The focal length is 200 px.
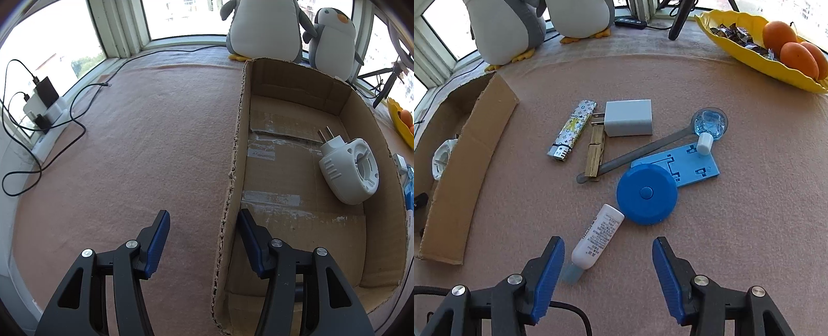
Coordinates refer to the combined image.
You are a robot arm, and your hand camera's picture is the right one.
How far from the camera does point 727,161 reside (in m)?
0.178

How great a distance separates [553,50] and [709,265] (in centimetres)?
43.0

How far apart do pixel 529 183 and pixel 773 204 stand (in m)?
0.249

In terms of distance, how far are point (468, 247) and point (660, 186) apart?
22.4cm

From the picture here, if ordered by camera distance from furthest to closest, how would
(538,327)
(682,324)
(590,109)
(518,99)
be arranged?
(518,99) > (590,109) > (538,327) > (682,324)

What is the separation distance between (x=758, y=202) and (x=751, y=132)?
0.081 metres

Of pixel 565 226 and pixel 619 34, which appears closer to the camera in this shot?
pixel 565 226

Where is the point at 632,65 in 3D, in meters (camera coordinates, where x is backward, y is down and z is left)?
(-0.266, -0.148, -0.019)

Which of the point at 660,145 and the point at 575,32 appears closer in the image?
the point at 660,145

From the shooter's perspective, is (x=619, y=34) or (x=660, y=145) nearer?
(x=660, y=145)

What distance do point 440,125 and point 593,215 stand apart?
337mm

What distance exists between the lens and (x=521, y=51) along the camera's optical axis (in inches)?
13.70

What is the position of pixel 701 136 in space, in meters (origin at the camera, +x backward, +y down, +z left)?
(-0.171, -0.029, -0.072)

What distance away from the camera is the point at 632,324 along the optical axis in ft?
0.408

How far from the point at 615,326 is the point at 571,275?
0.058 metres

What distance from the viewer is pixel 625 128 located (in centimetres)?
19.6

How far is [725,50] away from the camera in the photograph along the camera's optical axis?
0.225 metres

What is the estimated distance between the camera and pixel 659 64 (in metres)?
0.260

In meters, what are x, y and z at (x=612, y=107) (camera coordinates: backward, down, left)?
(-0.200, -0.062, 0.008)

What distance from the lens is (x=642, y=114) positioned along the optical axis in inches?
7.49

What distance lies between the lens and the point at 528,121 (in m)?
0.247

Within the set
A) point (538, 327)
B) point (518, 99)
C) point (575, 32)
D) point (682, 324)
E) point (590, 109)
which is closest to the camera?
point (682, 324)

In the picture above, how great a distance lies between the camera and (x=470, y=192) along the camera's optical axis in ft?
0.615
